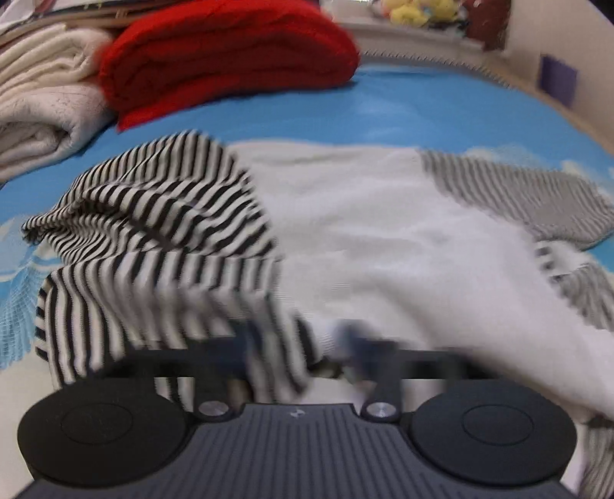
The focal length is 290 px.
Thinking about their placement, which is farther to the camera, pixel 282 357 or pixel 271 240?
pixel 271 240

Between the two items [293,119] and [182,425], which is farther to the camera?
[293,119]

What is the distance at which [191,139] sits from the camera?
29.5 cm

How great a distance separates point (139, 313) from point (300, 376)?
4.46 inches

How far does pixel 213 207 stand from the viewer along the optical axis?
0.817 feet

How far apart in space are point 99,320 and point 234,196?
0.536 feet

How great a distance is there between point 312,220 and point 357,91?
478 mm

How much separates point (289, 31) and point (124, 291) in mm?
550

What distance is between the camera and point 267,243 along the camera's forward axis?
0.732 feet

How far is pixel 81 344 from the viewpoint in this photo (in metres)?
0.15

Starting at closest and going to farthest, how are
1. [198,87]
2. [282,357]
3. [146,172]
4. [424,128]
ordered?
1. [282,357]
2. [146,172]
3. [424,128]
4. [198,87]

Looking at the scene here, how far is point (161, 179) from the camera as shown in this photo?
27.9 cm

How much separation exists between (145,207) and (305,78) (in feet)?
1.61

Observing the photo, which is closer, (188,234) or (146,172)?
(188,234)

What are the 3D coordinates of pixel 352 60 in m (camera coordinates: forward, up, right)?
(0.528, 0.447, 0.115)

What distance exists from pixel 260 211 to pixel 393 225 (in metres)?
0.12

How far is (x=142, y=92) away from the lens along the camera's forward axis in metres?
0.47

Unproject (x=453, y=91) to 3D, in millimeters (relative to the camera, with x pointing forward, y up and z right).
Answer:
(589, 441, 402)

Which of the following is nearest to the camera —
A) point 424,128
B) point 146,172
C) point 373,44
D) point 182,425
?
point 182,425

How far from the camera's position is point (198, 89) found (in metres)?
0.51

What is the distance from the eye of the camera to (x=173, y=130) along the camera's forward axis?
46.5cm

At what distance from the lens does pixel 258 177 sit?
28.5 centimetres

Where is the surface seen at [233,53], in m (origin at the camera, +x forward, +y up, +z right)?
(0.456, 0.410, -0.136)
